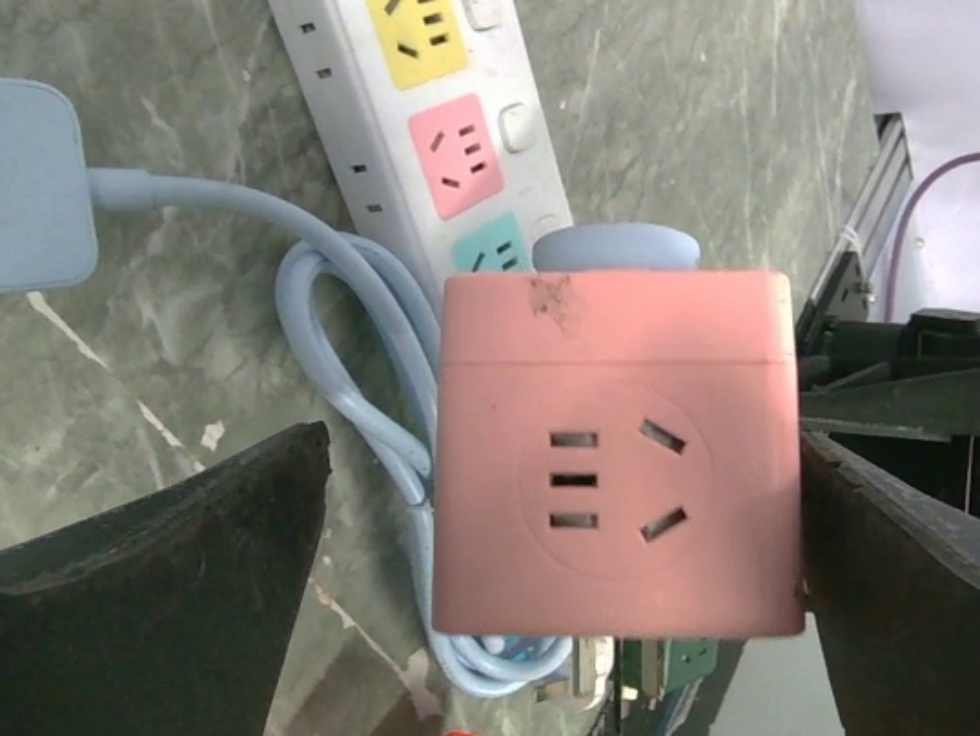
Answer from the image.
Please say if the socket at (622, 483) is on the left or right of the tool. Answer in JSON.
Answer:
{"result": "right"}
